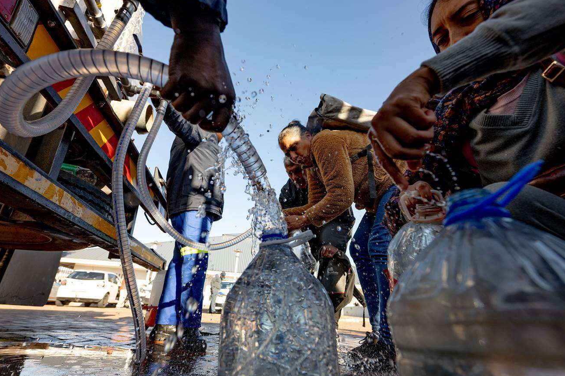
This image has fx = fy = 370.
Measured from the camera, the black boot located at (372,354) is 6.6 feet away.
